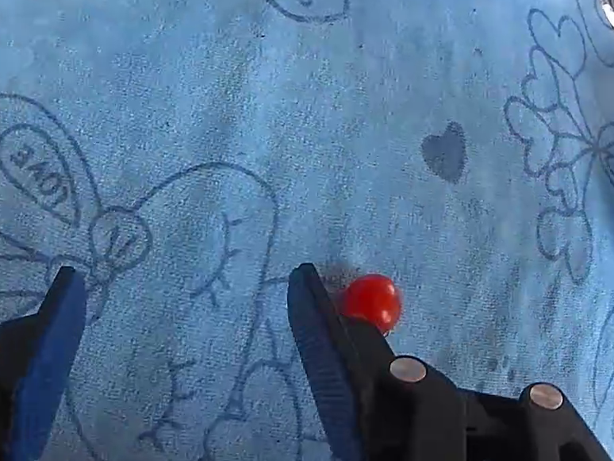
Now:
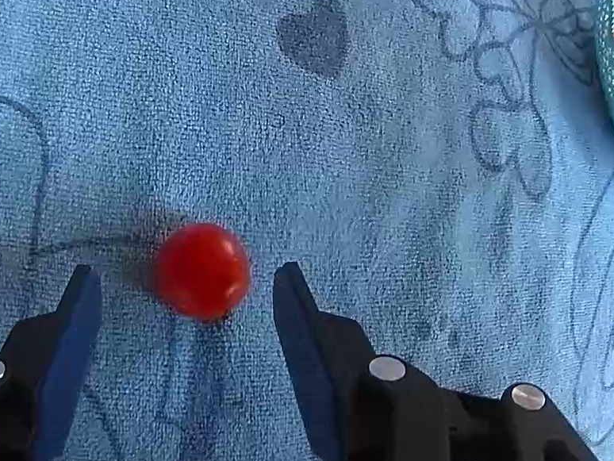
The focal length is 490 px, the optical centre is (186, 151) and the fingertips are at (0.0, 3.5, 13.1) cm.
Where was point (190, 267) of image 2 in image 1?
[367, 303]
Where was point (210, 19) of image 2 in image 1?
[382, 133]
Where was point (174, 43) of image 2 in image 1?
[360, 148]
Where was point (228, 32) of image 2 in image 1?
[393, 145]
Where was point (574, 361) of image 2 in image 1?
[592, 410]
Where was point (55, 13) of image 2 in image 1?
[283, 114]
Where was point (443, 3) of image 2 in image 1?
[529, 132]
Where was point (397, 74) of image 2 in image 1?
[494, 183]
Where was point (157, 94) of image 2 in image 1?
[349, 183]
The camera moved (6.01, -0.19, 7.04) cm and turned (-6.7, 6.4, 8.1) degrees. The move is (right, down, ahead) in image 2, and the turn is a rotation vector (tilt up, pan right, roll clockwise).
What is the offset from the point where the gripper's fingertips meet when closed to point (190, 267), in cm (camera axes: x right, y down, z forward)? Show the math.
Match in image 1: (367, 303)
Lens distortion: too large to triangulate
Depth by eye ≈ 13.0 cm
Right of the camera = (x - centre x) · depth / focal length = (190 - 186) · 13.0 / 490 = 0.1 cm
Down from the camera = (y - centre y) · depth / focal length = (267 - 151) · 13.0 / 490 = 3.1 cm
Offset = (right, down, depth) - fingertips = (0.1, 3.1, 13.0) - (0.0, 3.5, 13.1) = (0.1, -0.4, -0.1) cm
If I closed now, would that point be between the fingertips? yes
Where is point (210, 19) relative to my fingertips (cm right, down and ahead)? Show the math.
Match in image 1: (382, 133)
Lens distortion: too large to triangulate
Depth by eye ≈ 16.8 cm
Right of the camera ≈ 0.8 cm
Down from the camera ≈ -4.7 cm
Offset = (right, down, depth) - fingertips = (0.8, -4.7, 16.8) - (0.0, 3.5, 13.1) = (0.8, -8.2, 3.7) cm
If I closed now, would that point be between the fingertips? no
